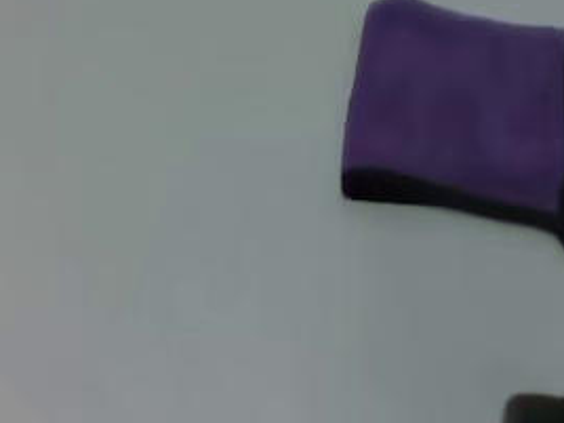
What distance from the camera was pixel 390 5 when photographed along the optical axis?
624 millimetres

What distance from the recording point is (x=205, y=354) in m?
0.548

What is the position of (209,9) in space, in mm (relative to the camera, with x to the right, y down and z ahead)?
(-37, -103, 648)

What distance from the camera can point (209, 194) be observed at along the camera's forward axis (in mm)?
590

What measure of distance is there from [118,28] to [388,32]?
0.136 metres

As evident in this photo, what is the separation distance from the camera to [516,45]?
2.008 feet

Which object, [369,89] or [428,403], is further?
[369,89]

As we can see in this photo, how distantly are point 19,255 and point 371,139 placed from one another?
6.52 inches

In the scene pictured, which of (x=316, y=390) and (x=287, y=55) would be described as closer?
(x=316, y=390)

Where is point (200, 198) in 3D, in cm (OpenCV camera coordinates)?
(-3.7, -0.6, 58.8)

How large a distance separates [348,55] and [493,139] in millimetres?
90

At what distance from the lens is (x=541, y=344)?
55.0 centimetres

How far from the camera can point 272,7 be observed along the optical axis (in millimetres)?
649

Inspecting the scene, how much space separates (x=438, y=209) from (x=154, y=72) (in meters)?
0.156

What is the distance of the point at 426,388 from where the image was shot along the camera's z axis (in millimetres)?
540

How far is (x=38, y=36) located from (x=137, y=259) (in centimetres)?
13.9

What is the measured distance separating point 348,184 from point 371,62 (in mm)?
66

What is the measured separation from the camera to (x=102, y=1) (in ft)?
2.135

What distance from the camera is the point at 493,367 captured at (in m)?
0.545

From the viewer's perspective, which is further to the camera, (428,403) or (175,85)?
(175,85)

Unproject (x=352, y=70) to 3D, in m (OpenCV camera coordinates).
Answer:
(0.035, -0.070, 0.628)
